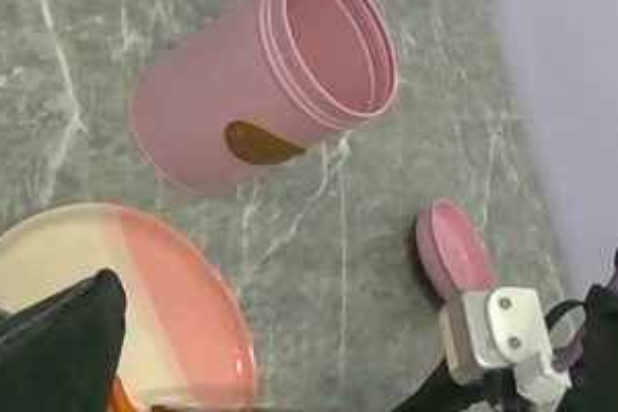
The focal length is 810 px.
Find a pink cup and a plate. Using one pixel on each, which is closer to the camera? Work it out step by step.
Pink cup: pixel (295, 64), depth ≈ 46.6 cm
Plate: pixel (186, 353), depth ≈ 51.9 cm
Comparison: 46.6 < 51.9
Closer to the camera: pink cup
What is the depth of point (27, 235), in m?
0.46
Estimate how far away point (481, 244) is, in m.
0.82
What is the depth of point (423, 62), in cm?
88.7
